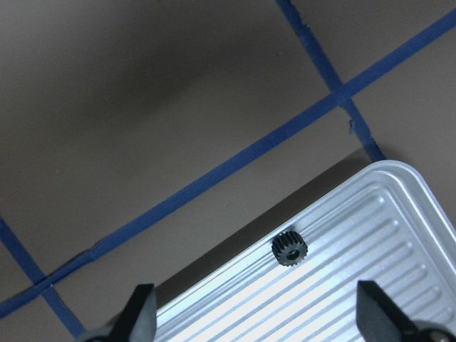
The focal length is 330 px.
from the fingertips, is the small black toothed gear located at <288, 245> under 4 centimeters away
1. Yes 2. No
2. No
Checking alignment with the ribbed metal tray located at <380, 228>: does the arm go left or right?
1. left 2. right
2. right
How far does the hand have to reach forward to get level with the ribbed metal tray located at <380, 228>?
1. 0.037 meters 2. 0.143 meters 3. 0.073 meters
3. 0.073 meters
